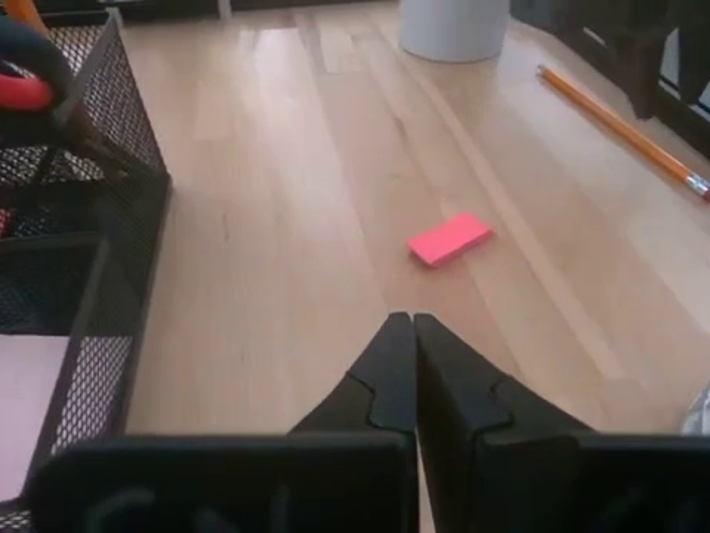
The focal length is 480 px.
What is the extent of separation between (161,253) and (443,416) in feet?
0.714

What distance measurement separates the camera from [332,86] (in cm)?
39.0

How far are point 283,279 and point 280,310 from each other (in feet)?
0.066

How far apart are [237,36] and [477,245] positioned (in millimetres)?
339

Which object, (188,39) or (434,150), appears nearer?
(434,150)

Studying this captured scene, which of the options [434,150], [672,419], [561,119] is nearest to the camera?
[672,419]

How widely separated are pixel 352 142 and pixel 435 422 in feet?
0.901

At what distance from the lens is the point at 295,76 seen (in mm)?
403

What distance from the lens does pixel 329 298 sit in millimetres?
237

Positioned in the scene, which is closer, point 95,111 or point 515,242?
point 95,111

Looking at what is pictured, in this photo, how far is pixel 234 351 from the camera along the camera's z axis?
216 millimetres

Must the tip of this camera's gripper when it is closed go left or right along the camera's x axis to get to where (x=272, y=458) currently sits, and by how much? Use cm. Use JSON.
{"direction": "left", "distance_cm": 1.9}

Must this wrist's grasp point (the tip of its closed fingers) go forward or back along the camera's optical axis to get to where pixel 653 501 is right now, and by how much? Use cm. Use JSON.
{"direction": "back", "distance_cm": 7.3}

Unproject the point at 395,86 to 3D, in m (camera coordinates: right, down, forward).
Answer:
(0.033, -0.145, 0.389)

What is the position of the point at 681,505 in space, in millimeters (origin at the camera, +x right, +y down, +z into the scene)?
(25, 18, 36)

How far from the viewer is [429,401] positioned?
8.5 cm

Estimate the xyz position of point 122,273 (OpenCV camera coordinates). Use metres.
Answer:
(-0.100, 0.003, 0.208)

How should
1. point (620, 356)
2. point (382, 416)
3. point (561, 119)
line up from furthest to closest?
1. point (561, 119)
2. point (620, 356)
3. point (382, 416)

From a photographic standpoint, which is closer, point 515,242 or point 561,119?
point 515,242

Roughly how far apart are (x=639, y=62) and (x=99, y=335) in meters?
0.315

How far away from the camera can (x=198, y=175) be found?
0.308 metres

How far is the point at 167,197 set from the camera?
0.290 metres

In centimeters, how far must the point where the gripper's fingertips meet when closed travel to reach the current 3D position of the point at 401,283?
13.4

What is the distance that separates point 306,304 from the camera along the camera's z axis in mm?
234

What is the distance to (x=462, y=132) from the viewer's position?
34.0 cm

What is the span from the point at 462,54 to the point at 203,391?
0.351 metres

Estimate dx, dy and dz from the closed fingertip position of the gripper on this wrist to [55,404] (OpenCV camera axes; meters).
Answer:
(-0.101, 0.022, 0.034)
